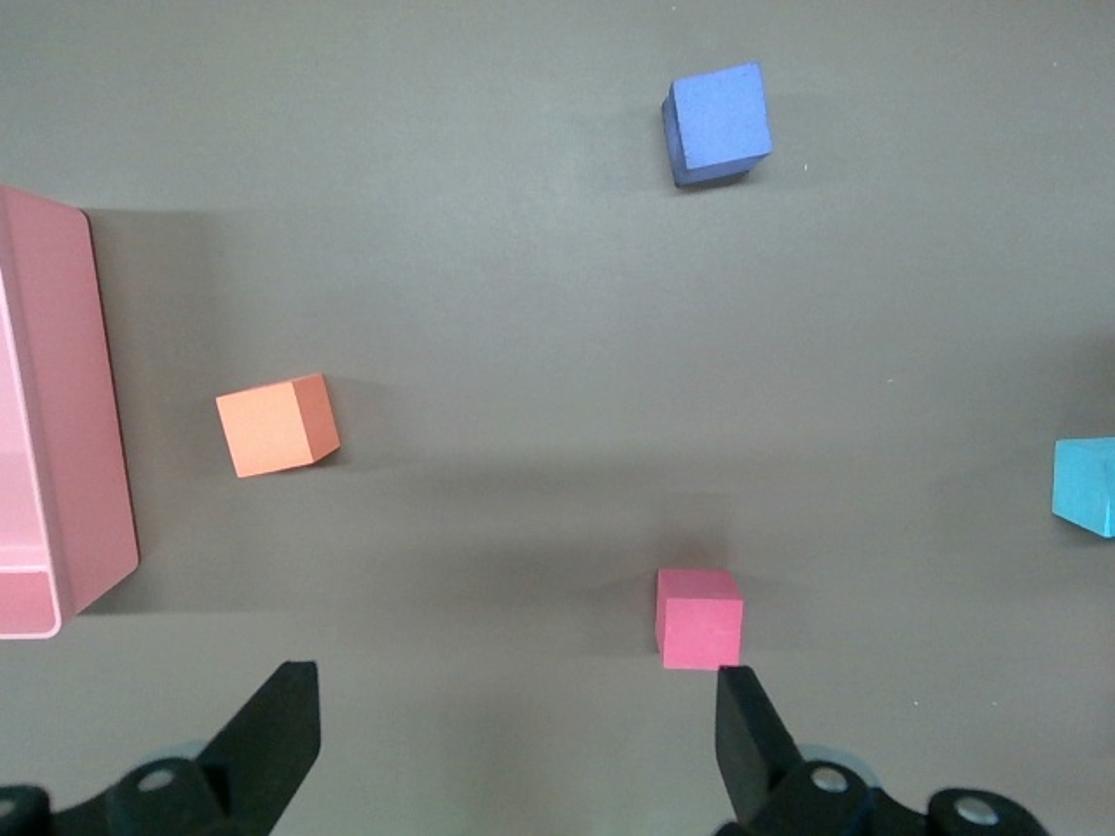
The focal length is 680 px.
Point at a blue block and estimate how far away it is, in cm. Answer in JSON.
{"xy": [1089, 483], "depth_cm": 51.2}
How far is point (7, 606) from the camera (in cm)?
52.0
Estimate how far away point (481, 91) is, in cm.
50.5
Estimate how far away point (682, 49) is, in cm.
49.6
